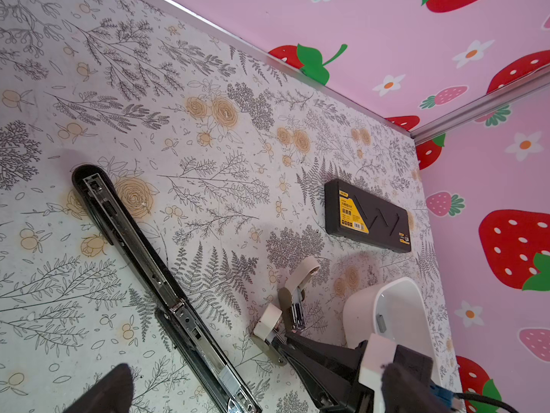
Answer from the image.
What's the camera's distance to the yellow label? I need it in metres. -> 0.442
What's the camera's distance to the long black stapler located at (158,276)? I need it in metres. -> 0.241
What's the camera's distance to the white tray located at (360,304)? I need it in metres. -> 0.389
What's the camera's distance to the small cream stapler located at (303,272)? I need it in metres. -> 0.309
Please say if the small cream stapler located at (303,272) is on the left or right of the tool. -> right
Should you shift left or right to be lined up with the yellow label? -> right
Camera view: the white tray left or right of the gripper? -> right
